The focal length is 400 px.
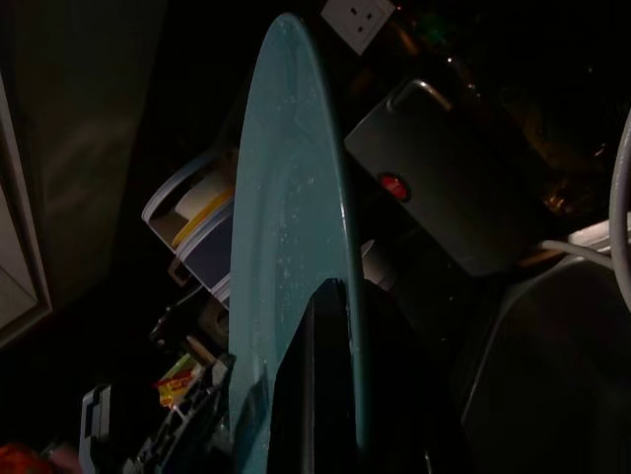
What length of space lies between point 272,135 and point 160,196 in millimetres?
562

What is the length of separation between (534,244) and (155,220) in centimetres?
59.5

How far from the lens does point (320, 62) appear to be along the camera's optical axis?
3.56 inches

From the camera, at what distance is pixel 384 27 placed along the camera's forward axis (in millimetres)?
505

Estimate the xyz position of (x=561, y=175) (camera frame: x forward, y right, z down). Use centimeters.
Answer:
(41.7, 25.9, -5.7)

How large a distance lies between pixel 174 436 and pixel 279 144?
0.513ft

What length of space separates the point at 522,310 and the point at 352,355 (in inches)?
17.27

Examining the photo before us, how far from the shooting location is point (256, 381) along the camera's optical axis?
0.231m

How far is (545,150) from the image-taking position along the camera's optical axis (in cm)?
41.3

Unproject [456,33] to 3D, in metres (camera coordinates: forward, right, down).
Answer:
(0.434, 0.155, -0.214)

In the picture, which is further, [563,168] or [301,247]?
[563,168]

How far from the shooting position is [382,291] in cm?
8.9

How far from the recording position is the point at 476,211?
433mm

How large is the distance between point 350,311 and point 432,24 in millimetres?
489

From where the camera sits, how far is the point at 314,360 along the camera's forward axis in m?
0.070

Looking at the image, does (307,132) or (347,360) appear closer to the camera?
(347,360)

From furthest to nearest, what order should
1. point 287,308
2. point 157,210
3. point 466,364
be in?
point 157,210, point 466,364, point 287,308

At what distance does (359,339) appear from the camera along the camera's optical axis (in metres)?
0.069

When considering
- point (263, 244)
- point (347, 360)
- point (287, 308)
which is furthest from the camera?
point (263, 244)

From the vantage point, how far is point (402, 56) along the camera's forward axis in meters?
0.519

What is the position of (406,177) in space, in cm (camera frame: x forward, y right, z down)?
(44.2, 10.1, -5.8)

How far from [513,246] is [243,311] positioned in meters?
0.329
